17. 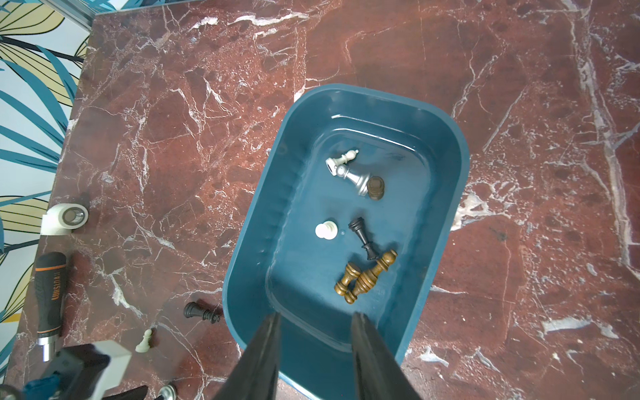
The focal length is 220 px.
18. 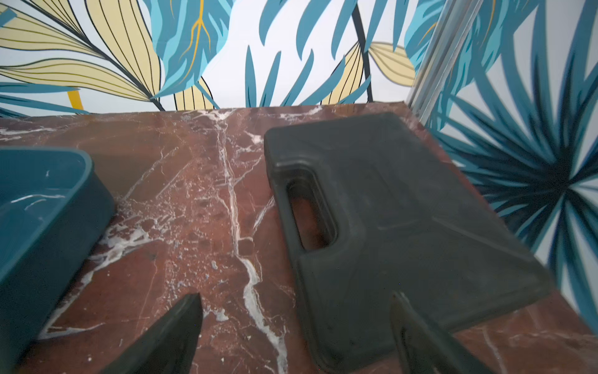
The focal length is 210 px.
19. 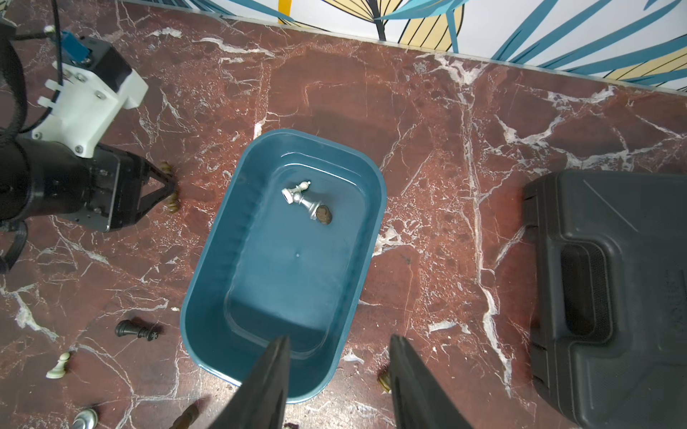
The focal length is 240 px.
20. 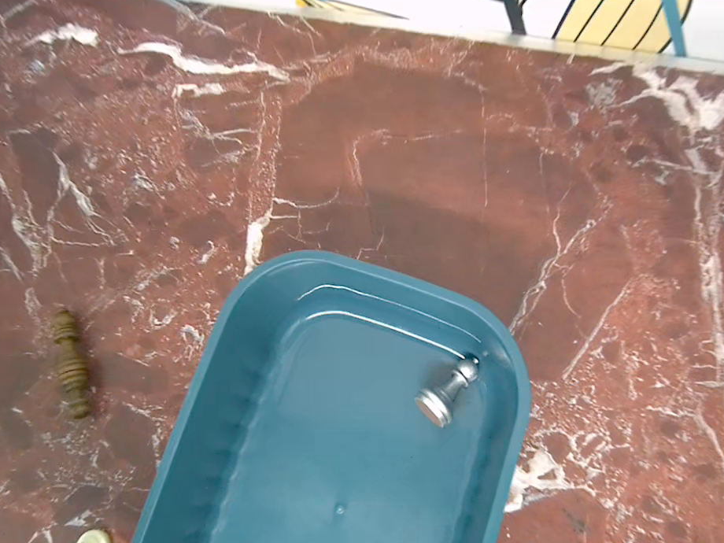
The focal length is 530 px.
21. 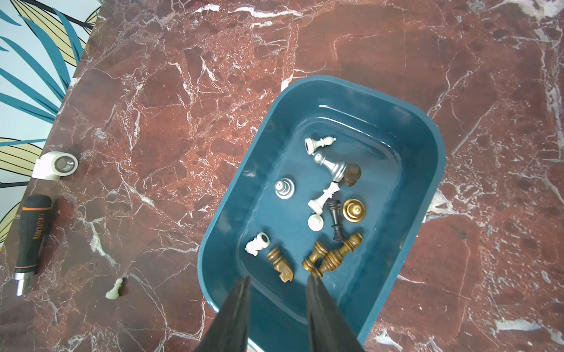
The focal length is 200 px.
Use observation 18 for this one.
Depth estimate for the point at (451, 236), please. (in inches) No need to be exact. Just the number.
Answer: 7
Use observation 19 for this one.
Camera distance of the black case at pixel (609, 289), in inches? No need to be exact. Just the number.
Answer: 9
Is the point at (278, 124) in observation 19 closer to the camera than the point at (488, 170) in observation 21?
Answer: Nope.
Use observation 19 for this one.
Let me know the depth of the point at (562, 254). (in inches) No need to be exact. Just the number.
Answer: 11
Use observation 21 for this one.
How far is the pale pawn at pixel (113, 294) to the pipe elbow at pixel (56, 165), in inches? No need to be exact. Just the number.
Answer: 9
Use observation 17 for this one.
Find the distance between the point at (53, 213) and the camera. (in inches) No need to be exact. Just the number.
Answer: 14
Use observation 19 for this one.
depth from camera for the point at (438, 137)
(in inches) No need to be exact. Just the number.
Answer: 13
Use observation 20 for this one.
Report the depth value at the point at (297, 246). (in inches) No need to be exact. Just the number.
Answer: 14
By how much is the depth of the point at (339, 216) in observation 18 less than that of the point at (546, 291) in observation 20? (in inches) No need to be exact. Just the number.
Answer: 6
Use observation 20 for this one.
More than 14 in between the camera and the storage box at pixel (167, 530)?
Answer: Nope.
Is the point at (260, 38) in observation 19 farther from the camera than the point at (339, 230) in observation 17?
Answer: Yep.
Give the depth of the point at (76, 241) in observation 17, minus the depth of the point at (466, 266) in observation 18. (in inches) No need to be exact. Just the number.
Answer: 9
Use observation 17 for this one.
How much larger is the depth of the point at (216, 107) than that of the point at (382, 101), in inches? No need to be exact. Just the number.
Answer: 5
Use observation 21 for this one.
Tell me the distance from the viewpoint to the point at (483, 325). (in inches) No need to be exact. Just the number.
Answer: 8
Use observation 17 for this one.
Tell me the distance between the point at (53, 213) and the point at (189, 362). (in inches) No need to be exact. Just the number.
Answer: 12
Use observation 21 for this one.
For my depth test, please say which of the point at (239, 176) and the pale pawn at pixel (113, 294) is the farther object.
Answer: pale pawn at pixel (113, 294)
